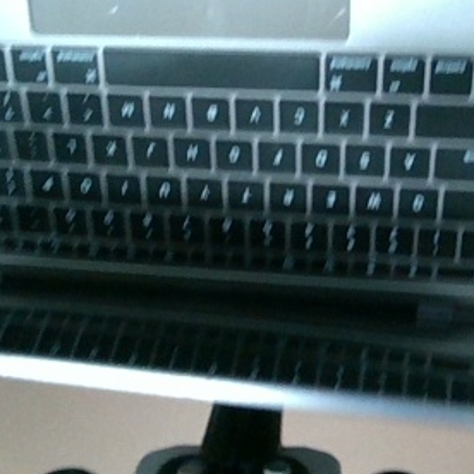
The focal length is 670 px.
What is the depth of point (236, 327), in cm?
30.6
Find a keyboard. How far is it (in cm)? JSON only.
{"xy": [356, 167], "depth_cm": 28.6}
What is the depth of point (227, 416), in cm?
14.0
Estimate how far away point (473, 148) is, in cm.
27.7
